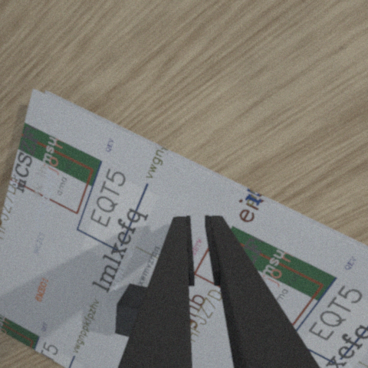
In this image, the depth of the book seen at [114, 233] is roughly 15.0cm.
The camera depth at the block seen at [128, 309] is 13.8cm.
The book seen at [114, 233] and the point at [270, 98] sit about 10.7cm from each other.
Measured point to point, the point at [125, 279] and the block seen at [128, 309] are 2.1cm apart.
In this image, the depth of the point at [285, 222] is roughly 13.2cm.
The z-distance from the camera to the point at [186, 69] is 13.3cm.
Seen from the camera, the point at [125, 279] lies at a depth of 15.6cm.
